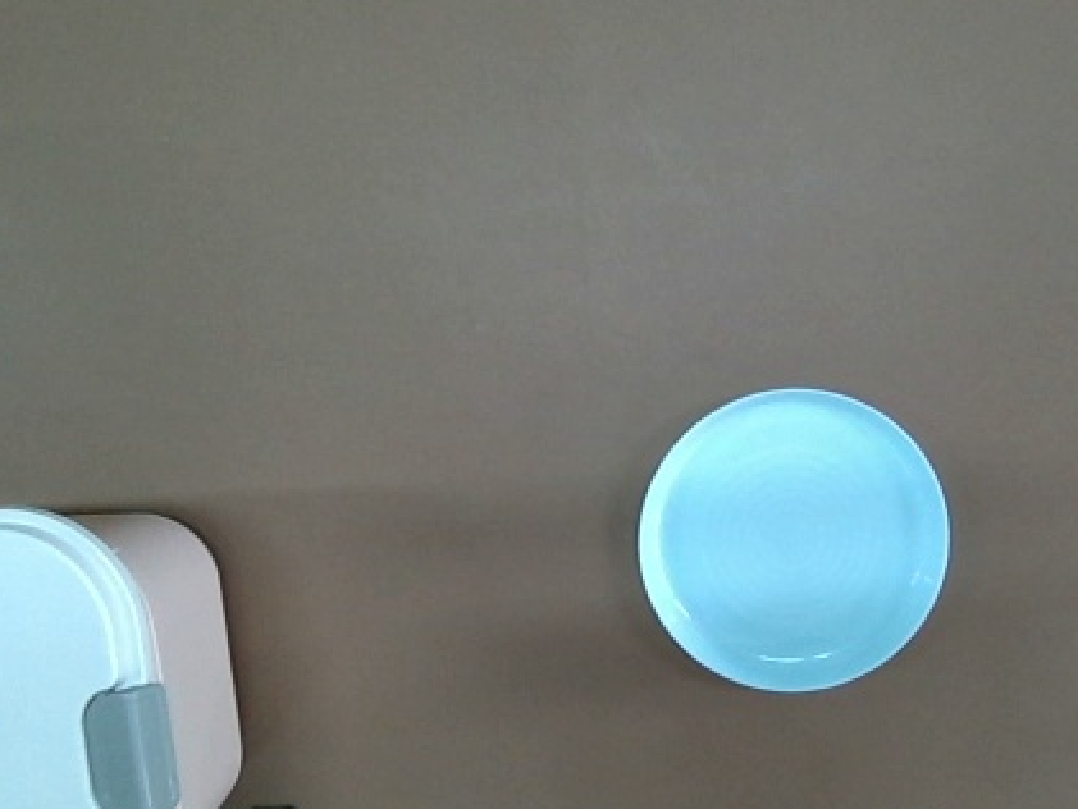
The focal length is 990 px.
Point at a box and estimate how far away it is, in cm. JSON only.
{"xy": [42, 723], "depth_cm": 46.5}
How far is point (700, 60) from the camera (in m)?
0.568
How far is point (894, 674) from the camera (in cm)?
62.1
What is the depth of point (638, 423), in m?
0.600
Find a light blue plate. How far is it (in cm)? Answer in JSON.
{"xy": [795, 526], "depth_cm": 60.7}
